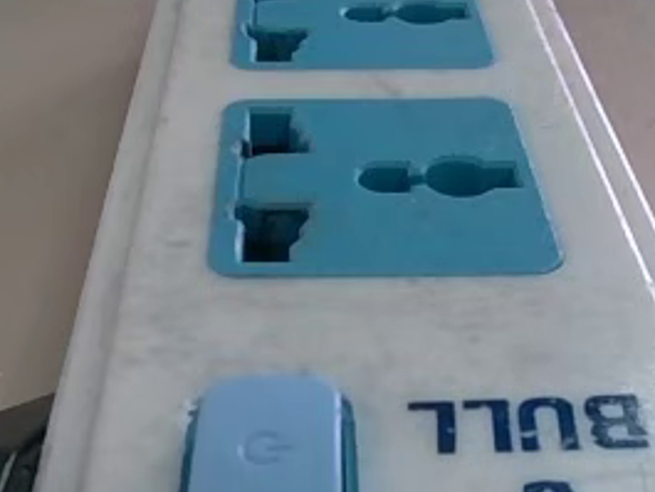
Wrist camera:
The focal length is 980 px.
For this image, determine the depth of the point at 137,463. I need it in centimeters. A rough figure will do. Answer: 7
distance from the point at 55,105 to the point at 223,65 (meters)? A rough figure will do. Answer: 0.07
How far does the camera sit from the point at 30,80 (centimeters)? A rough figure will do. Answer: 19
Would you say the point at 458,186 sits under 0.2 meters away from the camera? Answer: Yes
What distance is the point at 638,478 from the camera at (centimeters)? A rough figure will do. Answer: 7
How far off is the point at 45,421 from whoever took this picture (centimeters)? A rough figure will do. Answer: 8
